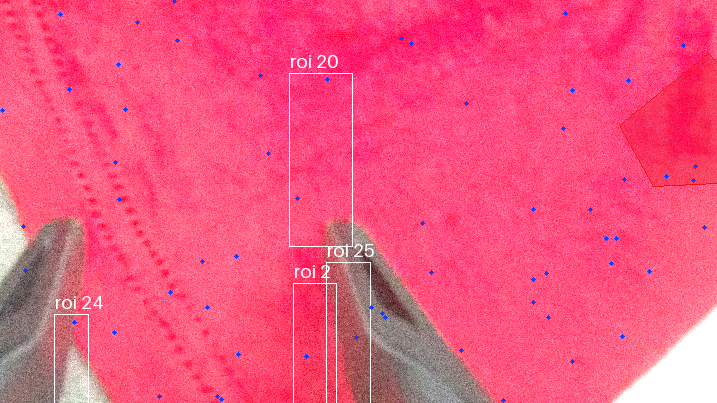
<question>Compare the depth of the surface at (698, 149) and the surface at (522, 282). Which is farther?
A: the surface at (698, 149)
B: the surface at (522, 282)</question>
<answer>A</answer>
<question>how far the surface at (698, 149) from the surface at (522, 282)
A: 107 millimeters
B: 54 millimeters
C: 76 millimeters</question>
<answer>B</answer>
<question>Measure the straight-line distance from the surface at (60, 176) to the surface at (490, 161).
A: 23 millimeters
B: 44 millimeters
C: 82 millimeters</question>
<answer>C</answer>
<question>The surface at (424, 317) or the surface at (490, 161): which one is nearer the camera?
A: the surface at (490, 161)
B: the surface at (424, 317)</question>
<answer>B</answer>
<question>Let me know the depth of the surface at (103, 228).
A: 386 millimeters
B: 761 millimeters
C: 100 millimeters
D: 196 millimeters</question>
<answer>C</answer>
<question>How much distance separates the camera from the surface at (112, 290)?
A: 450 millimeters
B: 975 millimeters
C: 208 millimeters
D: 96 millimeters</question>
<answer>D</answer>
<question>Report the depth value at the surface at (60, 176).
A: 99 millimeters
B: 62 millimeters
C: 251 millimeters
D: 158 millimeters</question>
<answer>A</answer>
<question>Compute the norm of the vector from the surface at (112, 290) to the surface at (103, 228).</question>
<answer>11 millimeters</answer>
